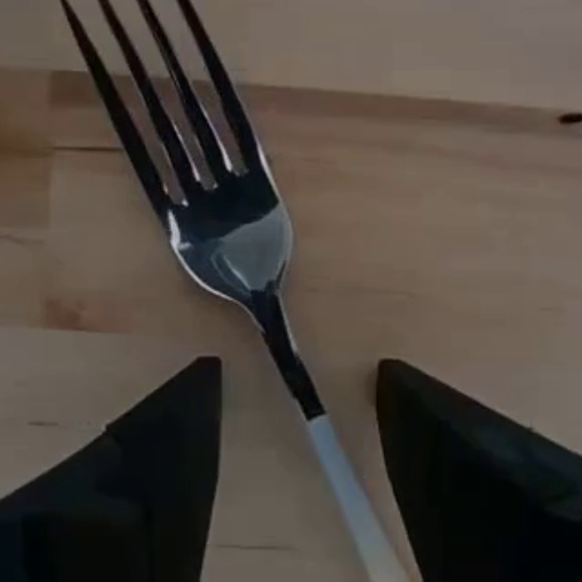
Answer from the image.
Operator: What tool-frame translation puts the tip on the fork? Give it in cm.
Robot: Left 1.5 cm / up 3.0 cm / forward 0.7 cm
